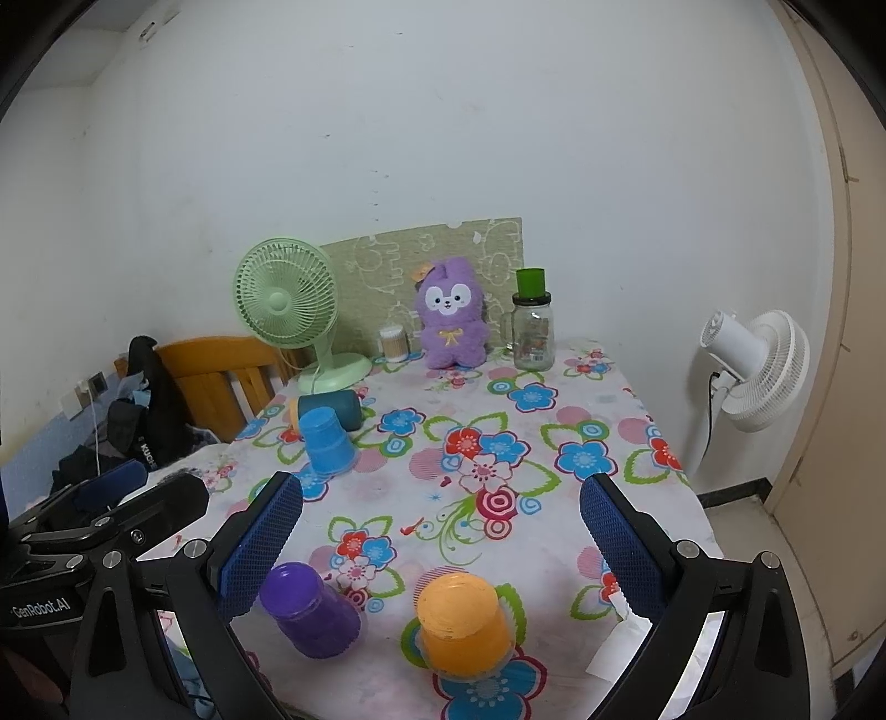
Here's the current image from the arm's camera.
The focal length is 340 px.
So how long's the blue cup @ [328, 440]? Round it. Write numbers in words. Nine centimetres.
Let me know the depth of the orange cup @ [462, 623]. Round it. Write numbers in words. Seventeen centimetres.
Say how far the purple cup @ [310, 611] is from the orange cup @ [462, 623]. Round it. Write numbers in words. Eleven centimetres.
